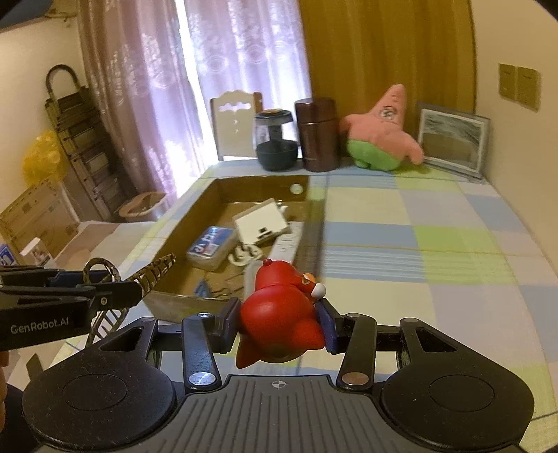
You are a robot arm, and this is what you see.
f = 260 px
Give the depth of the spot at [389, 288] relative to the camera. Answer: approx. 34.0 cm
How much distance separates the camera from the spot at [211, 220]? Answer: approx. 54.0 cm
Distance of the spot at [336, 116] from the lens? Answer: approx. 61.9 cm
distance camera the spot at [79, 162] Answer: approx. 156.4 cm
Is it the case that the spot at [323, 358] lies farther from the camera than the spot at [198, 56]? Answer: no
